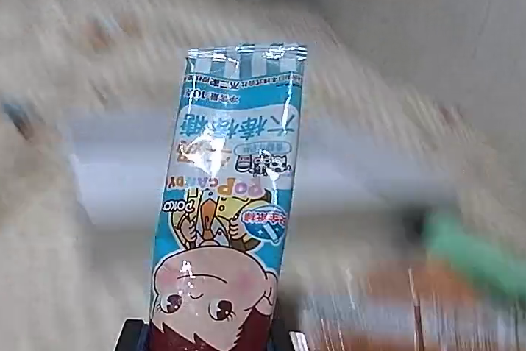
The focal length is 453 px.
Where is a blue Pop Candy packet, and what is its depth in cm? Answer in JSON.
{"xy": [230, 205], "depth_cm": 12.0}
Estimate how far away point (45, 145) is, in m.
0.409
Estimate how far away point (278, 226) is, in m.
0.117
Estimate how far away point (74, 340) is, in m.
0.187
